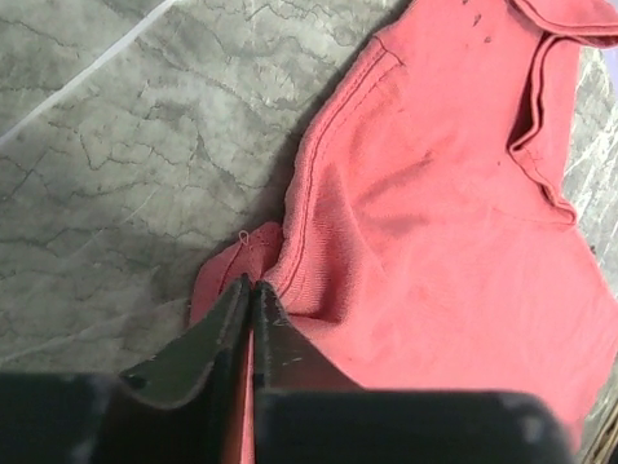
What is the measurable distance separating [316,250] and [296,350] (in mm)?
97

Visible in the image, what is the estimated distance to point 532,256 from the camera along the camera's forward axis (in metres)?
0.350

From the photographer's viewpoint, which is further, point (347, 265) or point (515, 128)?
point (515, 128)

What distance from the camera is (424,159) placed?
22.6 centimetres

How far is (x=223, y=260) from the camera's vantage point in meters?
0.165

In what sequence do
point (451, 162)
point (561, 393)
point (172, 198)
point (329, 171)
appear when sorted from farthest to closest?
1. point (561, 393)
2. point (451, 162)
3. point (329, 171)
4. point (172, 198)

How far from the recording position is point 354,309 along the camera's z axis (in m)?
0.202

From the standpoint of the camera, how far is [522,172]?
0.965ft

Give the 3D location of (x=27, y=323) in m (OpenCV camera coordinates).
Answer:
(-0.075, 0.025, 0.130)

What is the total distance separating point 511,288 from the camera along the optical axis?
345mm

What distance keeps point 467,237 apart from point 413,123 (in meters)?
0.090

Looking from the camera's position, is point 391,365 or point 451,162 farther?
point 391,365

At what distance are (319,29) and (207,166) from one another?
59 mm

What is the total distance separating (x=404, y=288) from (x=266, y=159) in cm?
10.8

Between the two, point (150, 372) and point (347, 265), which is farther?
point (347, 265)

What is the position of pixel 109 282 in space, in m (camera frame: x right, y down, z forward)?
(-0.058, 0.015, 0.143)

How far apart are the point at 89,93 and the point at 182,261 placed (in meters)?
0.058

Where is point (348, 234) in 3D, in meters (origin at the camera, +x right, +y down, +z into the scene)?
(0.014, 0.001, 0.189)

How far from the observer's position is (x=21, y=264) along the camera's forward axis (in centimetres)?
12.4

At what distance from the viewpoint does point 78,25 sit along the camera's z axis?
116 mm

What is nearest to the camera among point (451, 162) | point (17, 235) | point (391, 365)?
point (17, 235)

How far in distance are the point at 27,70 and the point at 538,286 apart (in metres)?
0.359

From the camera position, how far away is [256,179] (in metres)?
0.168
